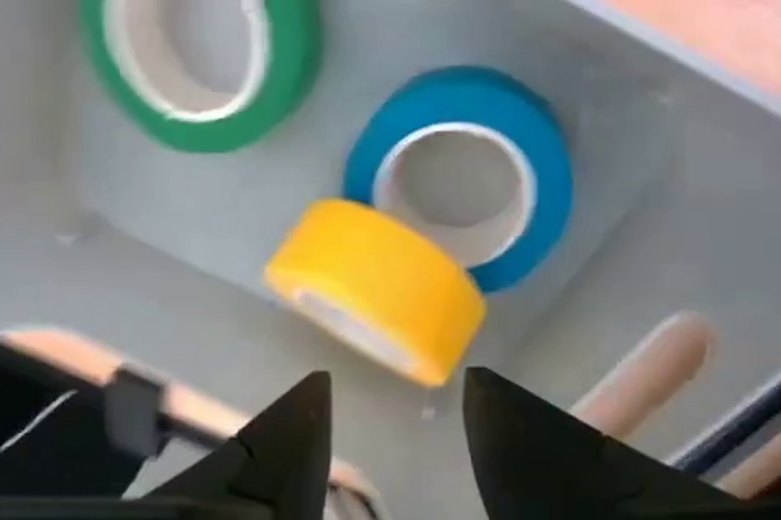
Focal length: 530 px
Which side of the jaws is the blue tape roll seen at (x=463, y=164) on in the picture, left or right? right
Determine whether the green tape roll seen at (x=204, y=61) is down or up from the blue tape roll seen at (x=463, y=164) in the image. up
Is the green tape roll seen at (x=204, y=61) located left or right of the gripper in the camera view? left
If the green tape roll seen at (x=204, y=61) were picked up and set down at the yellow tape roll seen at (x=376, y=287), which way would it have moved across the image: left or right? right
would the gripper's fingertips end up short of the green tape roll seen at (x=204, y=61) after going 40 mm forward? yes
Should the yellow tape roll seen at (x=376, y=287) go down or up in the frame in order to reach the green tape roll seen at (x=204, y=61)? up
